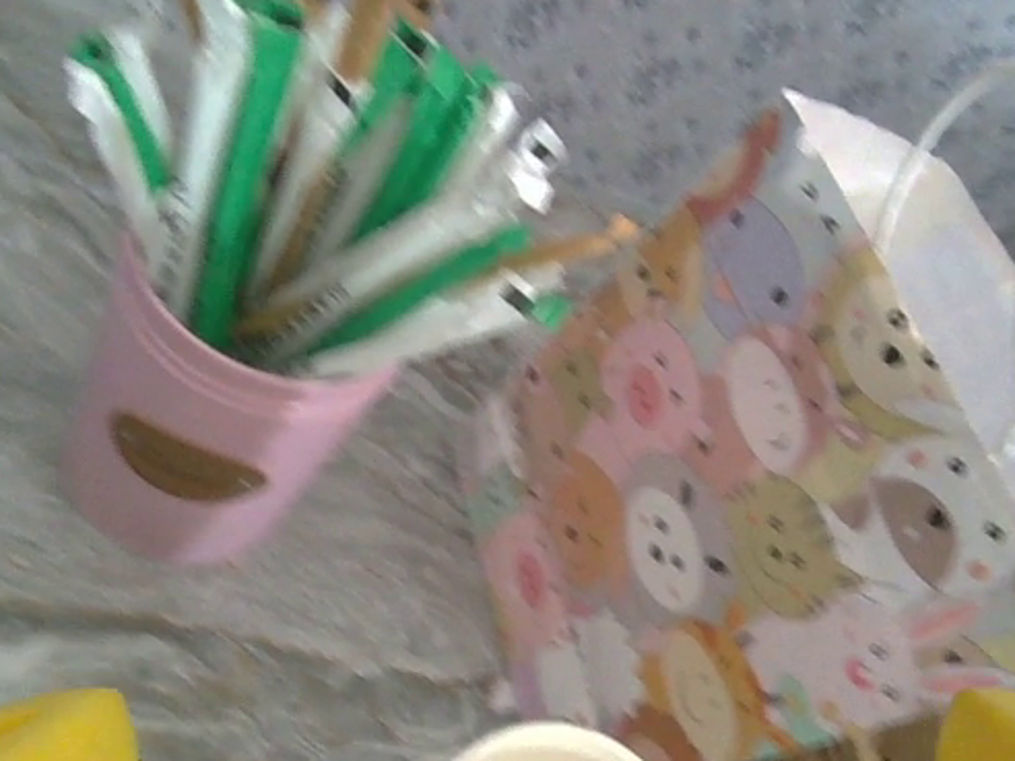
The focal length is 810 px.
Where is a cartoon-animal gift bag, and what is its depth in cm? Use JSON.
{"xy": [799, 491], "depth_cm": 27.8}
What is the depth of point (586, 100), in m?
0.648
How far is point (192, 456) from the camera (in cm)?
28.7
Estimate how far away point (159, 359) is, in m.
0.254
